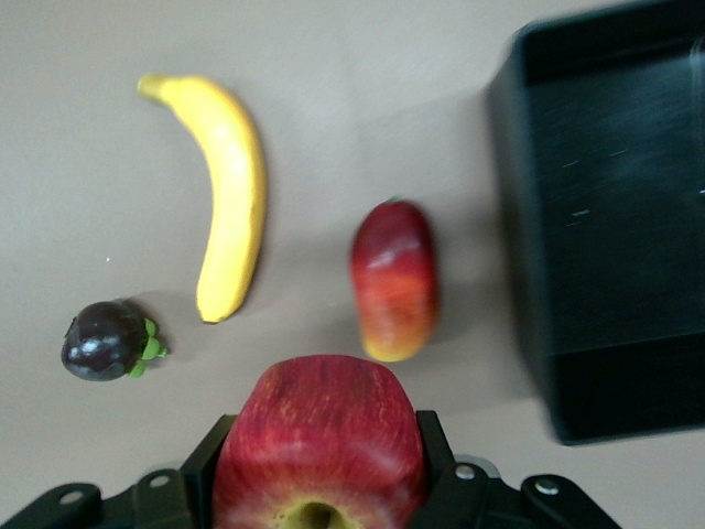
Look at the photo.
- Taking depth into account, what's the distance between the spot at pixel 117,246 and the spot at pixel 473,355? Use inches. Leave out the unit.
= 12.3
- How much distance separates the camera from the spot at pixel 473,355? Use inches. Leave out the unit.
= 14.1
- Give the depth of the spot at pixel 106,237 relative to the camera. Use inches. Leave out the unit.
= 13.9
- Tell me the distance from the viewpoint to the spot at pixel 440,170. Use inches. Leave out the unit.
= 12.7
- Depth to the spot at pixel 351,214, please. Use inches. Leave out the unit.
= 13.2
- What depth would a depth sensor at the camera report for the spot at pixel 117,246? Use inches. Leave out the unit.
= 14.0
